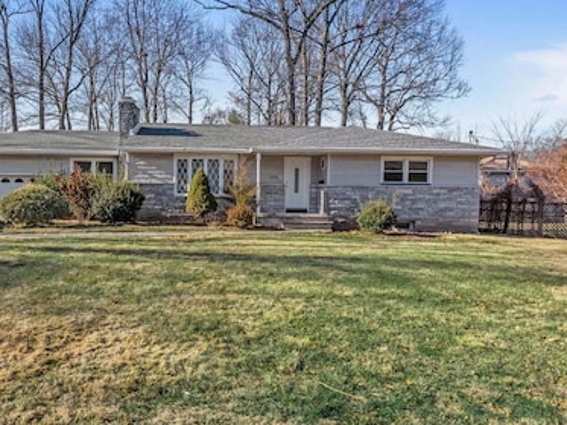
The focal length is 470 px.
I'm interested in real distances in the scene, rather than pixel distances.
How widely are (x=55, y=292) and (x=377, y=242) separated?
25.4 ft

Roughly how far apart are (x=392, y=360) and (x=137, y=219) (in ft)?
39.7

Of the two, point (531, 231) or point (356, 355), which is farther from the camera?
point (531, 231)

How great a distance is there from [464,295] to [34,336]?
15.8 ft

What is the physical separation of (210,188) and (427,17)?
18300 millimetres

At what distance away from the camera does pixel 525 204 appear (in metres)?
15.9

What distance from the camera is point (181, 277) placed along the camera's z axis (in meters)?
6.30

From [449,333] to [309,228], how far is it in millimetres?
9634

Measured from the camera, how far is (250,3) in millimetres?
24964

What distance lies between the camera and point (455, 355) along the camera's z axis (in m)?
3.97

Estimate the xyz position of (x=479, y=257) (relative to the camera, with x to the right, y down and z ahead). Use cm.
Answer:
(357, 82, 918)

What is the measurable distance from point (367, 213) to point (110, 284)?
9.06 metres

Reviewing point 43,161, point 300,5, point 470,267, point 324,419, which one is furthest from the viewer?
point 300,5

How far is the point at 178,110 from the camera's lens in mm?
31022

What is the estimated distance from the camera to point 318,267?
24.0 ft

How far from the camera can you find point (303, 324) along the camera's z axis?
4.57 m

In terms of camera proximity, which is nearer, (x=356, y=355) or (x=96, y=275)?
(x=356, y=355)

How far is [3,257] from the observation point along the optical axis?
7.15 m

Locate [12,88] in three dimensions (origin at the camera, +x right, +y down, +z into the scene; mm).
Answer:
(-15066, -6905, 24285)

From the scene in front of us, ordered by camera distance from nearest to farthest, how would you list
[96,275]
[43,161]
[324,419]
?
[324,419], [96,275], [43,161]

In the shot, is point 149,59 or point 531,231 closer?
point 531,231

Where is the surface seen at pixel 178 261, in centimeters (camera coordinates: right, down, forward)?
(-171, 80, 741)

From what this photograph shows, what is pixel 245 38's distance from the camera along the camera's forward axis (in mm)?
30153
